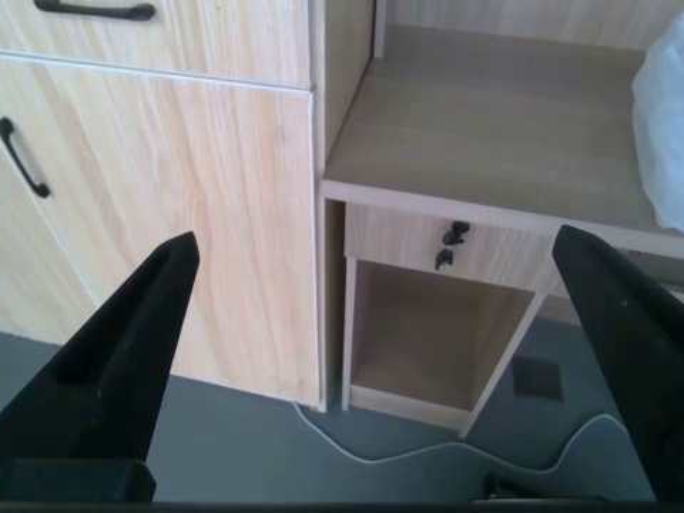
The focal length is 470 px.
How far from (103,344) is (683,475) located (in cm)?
10.9

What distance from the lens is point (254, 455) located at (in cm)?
93.1

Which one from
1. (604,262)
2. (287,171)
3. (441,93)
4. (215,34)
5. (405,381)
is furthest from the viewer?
(405,381)

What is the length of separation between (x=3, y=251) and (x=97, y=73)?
1.475 feet

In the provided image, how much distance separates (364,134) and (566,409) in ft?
2.646

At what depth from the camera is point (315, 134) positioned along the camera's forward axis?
49.5 cm

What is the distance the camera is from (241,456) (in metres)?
0.927

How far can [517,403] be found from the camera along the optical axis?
1.029 metres

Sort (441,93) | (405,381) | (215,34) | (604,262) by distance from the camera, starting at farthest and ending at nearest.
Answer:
(405,381)
(441,93)
(215,34)
(604,262)

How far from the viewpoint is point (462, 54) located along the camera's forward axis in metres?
0.710

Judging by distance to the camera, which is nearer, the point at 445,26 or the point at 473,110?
the point at 473,110

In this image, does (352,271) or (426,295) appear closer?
(352,271)

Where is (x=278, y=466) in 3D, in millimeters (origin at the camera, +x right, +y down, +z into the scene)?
(-127, 421, 921)

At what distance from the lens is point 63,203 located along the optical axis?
628mm

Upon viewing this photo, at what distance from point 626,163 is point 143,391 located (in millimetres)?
616

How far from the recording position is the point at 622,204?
1.696 feet

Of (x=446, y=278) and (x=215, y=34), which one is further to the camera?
(x=446, y=278)

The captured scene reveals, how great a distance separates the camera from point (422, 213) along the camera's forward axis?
1.721ft

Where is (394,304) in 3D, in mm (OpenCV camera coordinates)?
(116, 107, 1046)

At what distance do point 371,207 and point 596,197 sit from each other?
24.9cm

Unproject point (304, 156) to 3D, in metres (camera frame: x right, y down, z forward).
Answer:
(-0.041, -0.108, 0.504)

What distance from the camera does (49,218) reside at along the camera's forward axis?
66.0cm

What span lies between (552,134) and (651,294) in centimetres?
55.5
